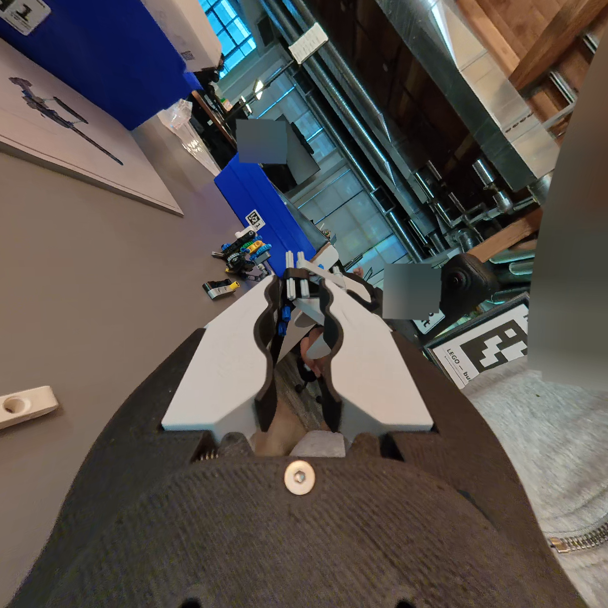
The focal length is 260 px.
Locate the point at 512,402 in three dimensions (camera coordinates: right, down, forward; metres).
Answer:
(0.193, 0.091, 0.236)

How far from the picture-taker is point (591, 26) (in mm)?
1958

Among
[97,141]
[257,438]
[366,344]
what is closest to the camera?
[366,344]

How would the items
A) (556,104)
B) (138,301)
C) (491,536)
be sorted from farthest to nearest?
(556,104)
(138,301)
(491,536)

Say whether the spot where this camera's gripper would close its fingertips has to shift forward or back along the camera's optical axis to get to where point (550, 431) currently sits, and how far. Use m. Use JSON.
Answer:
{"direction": "forward", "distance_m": 0.048}

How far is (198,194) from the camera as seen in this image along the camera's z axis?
407mm

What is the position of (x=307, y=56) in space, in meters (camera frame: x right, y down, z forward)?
(0.037, -2.303, 2.376)

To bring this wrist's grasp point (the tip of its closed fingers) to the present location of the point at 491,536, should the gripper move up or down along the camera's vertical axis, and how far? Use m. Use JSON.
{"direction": "down", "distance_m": 0.054}

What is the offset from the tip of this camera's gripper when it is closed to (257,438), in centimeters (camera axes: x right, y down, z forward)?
(-3.5, 11.6, 4.0)

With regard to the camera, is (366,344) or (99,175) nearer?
(366,344)

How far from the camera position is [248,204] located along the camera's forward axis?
1.838ft

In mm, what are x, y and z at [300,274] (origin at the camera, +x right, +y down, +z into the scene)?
(-2, -17, 150)

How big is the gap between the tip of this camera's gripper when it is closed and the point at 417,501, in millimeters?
119

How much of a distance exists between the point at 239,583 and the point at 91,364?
0.375 ft

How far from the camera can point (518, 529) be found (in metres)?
0.05

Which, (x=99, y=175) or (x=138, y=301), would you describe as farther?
(x=99, y=175)

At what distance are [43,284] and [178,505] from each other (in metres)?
0.13

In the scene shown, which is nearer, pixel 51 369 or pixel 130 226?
pixel 51 369

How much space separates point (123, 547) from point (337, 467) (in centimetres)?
3.8

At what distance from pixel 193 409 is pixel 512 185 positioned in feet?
10.62

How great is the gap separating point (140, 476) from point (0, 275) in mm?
112

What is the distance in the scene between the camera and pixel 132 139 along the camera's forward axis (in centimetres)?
29.6

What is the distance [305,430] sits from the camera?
292 mm

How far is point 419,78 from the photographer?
3403 mm

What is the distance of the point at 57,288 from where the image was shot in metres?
0.12

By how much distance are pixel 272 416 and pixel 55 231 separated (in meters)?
0.15

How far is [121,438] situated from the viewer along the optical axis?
0.06 m
